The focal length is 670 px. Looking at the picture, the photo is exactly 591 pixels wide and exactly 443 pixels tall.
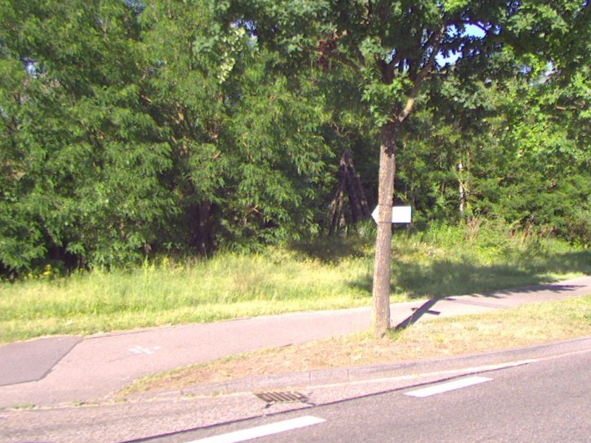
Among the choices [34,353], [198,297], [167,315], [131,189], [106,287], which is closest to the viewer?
[34,353]

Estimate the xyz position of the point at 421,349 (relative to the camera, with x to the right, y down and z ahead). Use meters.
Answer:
(1.67, 1.64, 8.85)

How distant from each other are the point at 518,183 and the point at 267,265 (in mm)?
18766

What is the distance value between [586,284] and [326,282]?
8125 millimetres

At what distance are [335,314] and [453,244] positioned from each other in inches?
716

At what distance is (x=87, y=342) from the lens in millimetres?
9304

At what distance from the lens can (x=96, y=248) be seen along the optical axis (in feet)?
52.7

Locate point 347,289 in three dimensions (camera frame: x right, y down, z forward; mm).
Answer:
(1223, 1562, 15915)

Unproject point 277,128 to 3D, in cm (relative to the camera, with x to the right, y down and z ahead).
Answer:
(-51, -242, 1808)

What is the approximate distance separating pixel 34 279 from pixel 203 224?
7.13m

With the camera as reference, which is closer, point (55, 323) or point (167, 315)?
point (55, 323)

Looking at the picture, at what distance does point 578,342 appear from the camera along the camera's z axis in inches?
399

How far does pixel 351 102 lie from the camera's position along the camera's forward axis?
37.9 feet

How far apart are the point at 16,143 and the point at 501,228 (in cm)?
2112

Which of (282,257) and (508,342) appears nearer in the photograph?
(508,342)

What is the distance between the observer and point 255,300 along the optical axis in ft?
44.7

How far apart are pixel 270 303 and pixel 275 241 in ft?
37.4

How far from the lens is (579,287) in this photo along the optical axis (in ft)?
60.2

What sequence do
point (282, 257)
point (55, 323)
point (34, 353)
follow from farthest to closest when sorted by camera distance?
point (282, 257)
point (55, 323)
point (34, 353)

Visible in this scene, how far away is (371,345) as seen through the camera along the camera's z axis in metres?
8.78

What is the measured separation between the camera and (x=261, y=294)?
14101mm

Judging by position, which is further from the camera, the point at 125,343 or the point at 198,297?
the point at 198,297

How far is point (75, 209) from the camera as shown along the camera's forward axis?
1591 cm
